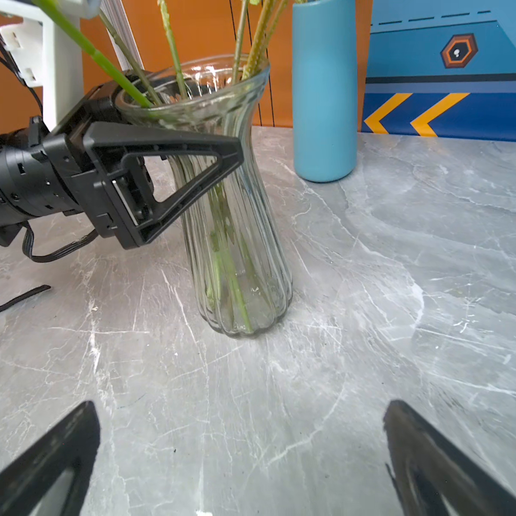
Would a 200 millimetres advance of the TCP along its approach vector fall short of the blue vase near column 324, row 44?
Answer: yes
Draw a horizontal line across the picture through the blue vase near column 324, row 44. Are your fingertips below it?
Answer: Yes.
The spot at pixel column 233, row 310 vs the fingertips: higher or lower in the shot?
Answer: In the shot, the spot at pixel column 233, row 310 appears higher than the fingertips.
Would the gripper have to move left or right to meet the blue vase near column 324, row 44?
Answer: The blue vase near column 324, row 44? right.
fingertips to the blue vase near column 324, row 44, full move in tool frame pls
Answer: It's 104 millimetres right, 137 millimetres up and 348 millimetres forward in the gripper's frame.
